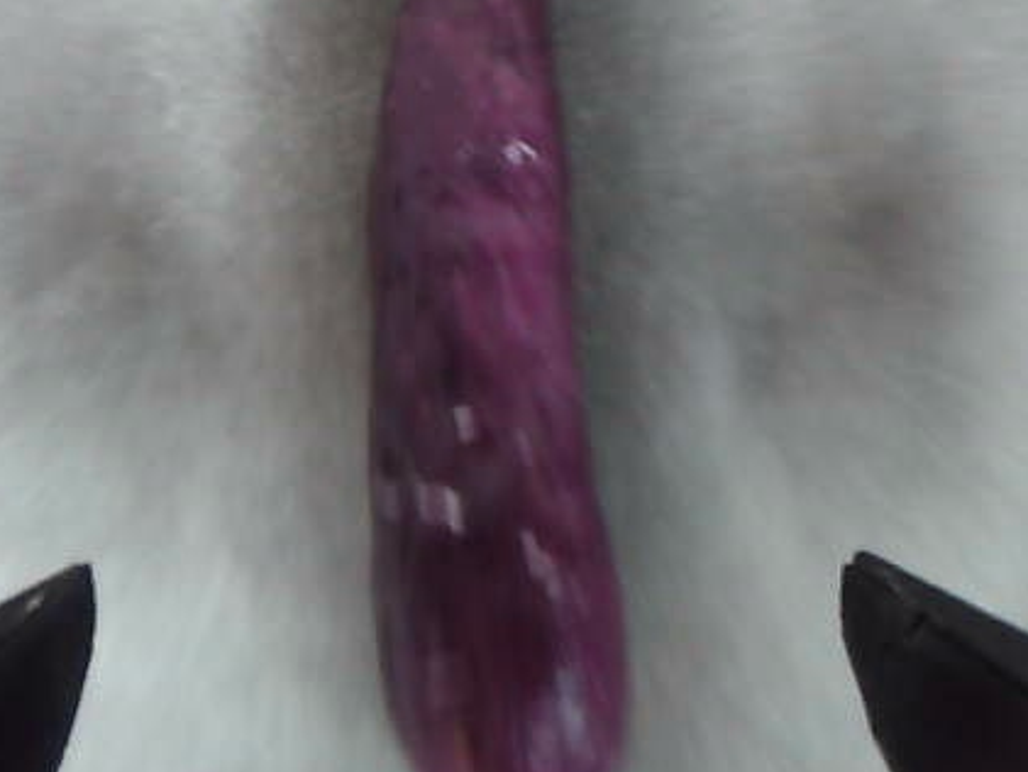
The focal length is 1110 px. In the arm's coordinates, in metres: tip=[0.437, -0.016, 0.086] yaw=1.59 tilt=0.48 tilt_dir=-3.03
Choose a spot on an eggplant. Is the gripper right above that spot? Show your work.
Eggplant: pixel (479, 418)
Where the gripper would land: (485, 576)
Gap right in the picture: about -0.001 m
Gap up in the picture: about 0.024 m
Picture right, in the arm's axes = (cos(yaw), sin(yaw)) = (cos(1.59), sin(1.59)) = (-0.019, 1.000)
Picture up, in the arm's axes = (-sin(yaw), cos(yaw)) = (-1.000, -0.019)
Move = gap right * picture right + gap up * picture up = -0.001 * (-0.019, 1.000) + 0.024 * (-1.000, -0.019) = (-0.024, -0.001) m
Target = tip + move = (0.437, -0.016) + (-0.024, -0.001) = (0.413, -0.017) m
Length of the move = sqrt((-0.024)^2 + (-0.001)^2) = 0.024 m
Lined up (within 0.02 m)? 0.024 >= 0.02, so no
